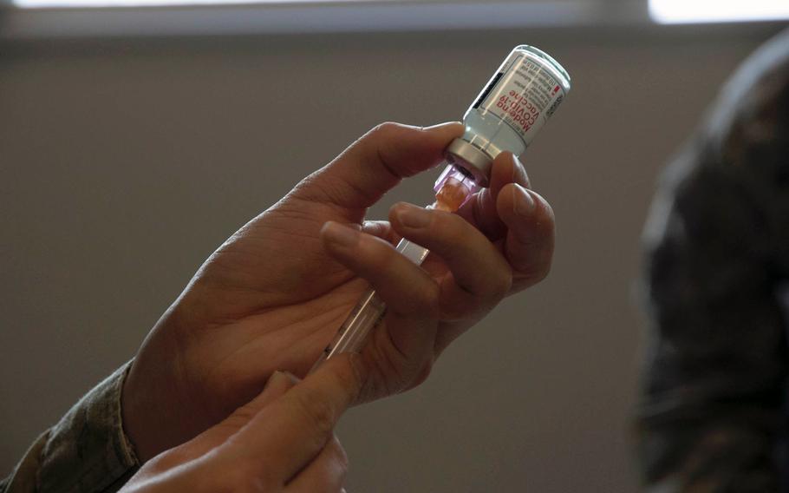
<question>How wide should I open the fingers to get around the white vial label at pixel (522, 95)?</question>
<answer>~2.6 cm.</answer>
<question>the depth at the white vial label at pixel (522, 95)?</question>
<answer>~47.3 cm.</answer>
<question>Let me know the depth of the vial cap.</question>
<answer>~48.4 cm.</answer>
<question>Need the vial cap's length.</question>
<answer>~1.9 cm.</answer>
